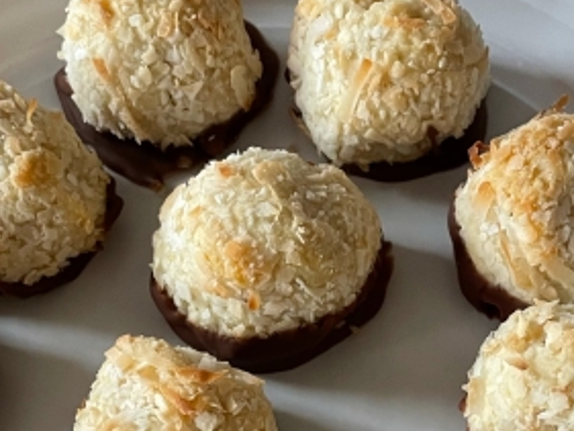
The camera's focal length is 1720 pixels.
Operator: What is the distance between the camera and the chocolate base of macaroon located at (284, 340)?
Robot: It's 0.343 m away.
